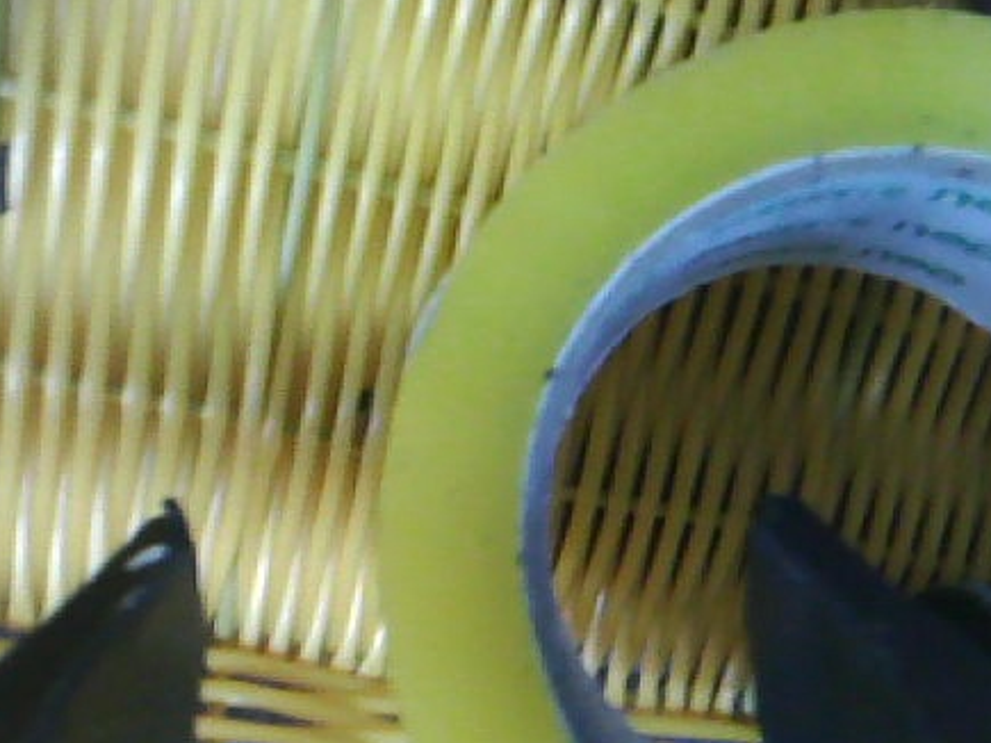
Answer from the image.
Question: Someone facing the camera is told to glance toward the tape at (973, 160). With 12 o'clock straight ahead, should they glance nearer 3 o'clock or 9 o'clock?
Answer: 9 o'clock

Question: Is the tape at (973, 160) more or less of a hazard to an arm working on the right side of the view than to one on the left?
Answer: more

